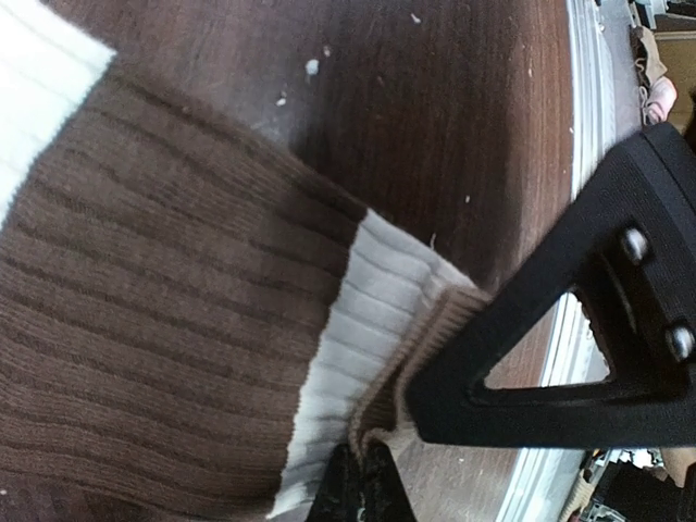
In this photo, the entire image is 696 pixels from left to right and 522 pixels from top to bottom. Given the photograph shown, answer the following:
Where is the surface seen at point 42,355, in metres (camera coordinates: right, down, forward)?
(-0.054, 0.014, 0.046)

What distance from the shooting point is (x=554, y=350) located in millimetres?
210

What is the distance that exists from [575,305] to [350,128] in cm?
22.3

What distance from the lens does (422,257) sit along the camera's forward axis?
0.10 meters

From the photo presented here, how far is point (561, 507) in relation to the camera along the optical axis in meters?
0.43

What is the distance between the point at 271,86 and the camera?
0.223 feet

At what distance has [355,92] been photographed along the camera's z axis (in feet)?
0.27

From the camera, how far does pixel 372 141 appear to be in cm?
8.8

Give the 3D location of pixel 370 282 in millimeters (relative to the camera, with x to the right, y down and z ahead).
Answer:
(3, 3, 92)

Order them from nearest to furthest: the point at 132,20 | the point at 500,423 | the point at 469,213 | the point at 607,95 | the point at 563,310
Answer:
1. the point at 132,20
2. the point at 500,423
3. the point at 469,213
4. the point at 563,310
5. the point at 607,95

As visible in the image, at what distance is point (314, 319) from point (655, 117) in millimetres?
671

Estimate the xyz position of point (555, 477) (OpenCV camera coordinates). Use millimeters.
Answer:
(207, 215, 304)

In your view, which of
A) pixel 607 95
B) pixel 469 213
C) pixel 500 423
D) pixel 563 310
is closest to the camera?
pixel 500 423

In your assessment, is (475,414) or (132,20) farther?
(475,414)

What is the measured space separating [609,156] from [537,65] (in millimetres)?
128

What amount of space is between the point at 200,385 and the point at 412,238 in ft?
0.22

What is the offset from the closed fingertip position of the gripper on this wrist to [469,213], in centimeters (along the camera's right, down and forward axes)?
(3.7, -7.3, 2.7)

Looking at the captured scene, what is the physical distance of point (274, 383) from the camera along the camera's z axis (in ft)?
0.25

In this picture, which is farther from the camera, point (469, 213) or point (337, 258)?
point (469, 213)

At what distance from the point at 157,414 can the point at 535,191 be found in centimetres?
17.1

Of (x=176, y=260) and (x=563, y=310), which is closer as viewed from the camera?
(x=176, y=260)

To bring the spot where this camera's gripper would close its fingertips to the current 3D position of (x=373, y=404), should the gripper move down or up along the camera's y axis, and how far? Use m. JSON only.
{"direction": "up", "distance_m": 0.017}

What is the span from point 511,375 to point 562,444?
111mm

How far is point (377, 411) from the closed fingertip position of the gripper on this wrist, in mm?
16

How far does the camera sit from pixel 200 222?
0.06 meters

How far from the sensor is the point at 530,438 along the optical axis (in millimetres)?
68

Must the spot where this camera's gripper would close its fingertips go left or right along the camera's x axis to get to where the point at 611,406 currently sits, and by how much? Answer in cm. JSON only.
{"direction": "right", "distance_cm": 5.0}
